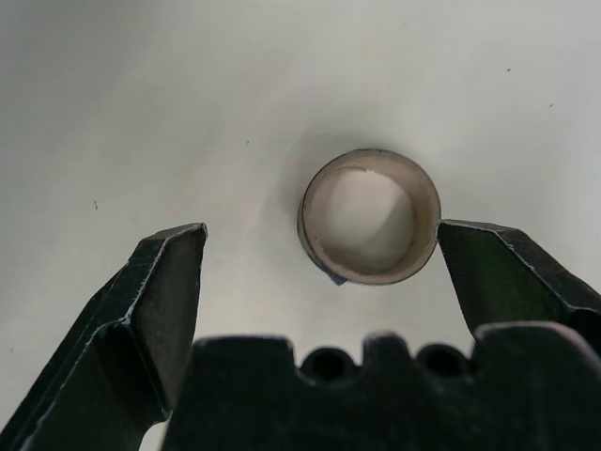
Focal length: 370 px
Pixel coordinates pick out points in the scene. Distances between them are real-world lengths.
> Point (348, 50) to point (248, 311), how far? No need to be exact.
0.11 m
> Compared with point (454, 232), is point (240, 260) farther from the camera? Write 1 for yes and 0 for no.
1
> How far from the camera would you say point (291, 113) is? No need to be exact.
0.14 m
> Judging from the image, how far is point (291, 113) from point (454, 232)? No need to be exact.
0.08 m
